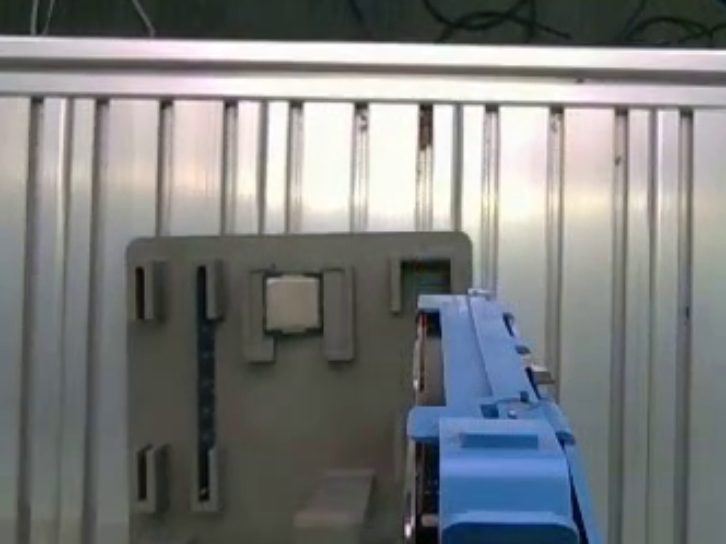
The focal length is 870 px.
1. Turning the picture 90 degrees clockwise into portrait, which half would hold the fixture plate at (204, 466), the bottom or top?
Top.
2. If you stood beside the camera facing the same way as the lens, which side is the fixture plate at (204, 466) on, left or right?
Left.
